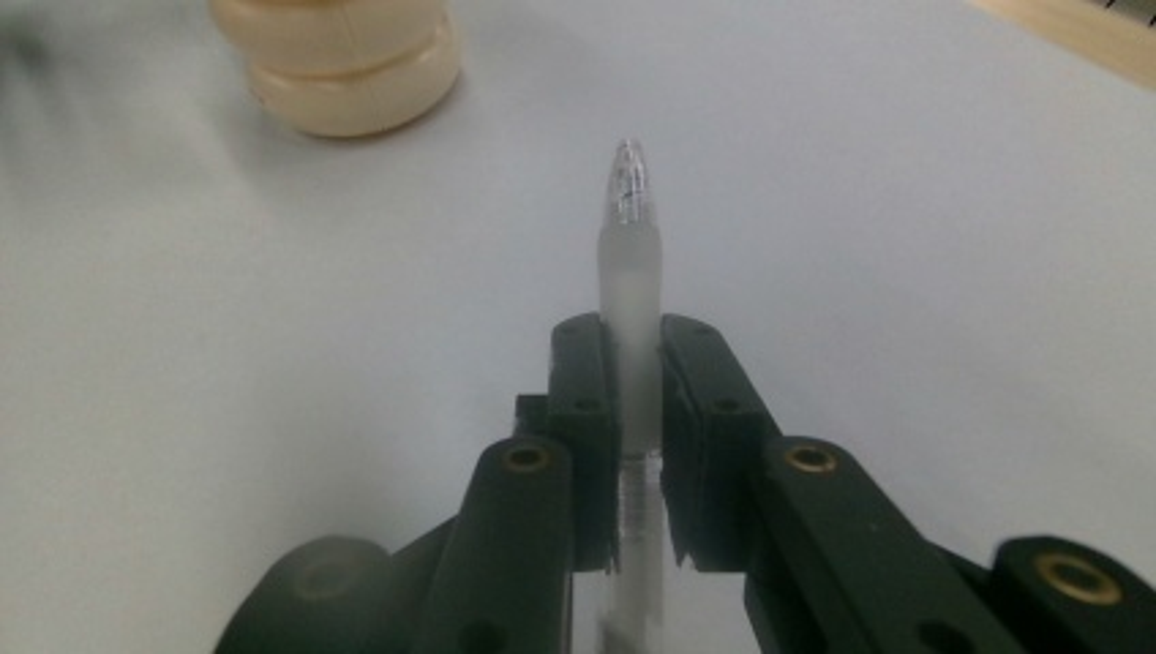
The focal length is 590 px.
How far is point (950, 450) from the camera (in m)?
0.18
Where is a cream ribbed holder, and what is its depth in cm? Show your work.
Position in the image: (355, 61)
Edges: (249, 68), (456, 68)
Size in pixels = 456 − 249 = 207 px
Real size ≈ 8.9 cm
Distance from the camera = focal length × real size / size in pixels = 590 × 8.9 / 207 = 25.4 cm
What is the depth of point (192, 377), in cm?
20.7
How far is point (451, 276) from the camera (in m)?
0.23
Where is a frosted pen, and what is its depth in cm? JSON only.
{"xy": [644, 371], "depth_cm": 8.9}
